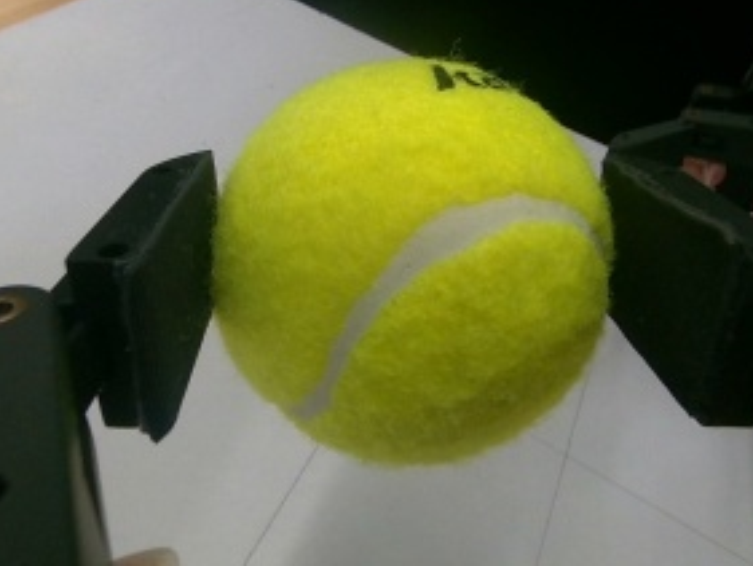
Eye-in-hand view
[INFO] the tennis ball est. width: 54 mm
